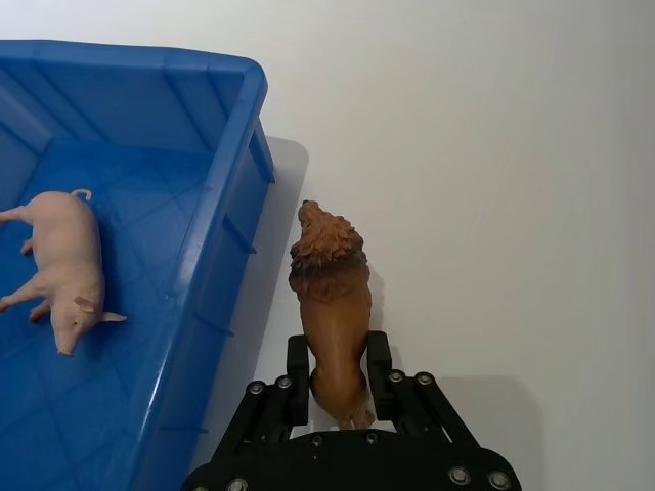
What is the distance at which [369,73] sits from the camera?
276 mm

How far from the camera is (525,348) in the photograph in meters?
0.198

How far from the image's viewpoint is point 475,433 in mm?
187

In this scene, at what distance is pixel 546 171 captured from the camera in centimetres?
23.4

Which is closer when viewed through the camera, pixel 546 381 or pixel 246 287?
pixel 546 381

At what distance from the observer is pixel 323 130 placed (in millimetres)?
261

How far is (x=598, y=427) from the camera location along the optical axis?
0.182 metres

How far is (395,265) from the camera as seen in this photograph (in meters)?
0.221

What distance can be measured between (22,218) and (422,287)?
8.72 inches

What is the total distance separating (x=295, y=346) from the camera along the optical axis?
16.2 centimetres

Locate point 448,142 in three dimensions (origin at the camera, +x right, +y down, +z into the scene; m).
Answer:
(0.076, -0.064, 0.249)

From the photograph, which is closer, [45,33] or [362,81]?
[362,81]

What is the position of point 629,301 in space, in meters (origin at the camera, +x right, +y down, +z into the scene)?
(0.154, 0.028, 0.202)

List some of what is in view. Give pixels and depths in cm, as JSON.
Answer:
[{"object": "pig doll", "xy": [67, 266], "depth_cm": 20.1}, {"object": "blue box", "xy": [241, 134], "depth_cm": 17.8}]

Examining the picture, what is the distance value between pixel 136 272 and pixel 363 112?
0.172m

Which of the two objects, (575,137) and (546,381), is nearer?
(546,381)

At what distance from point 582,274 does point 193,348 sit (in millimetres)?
197

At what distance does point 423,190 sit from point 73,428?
0.224 meters
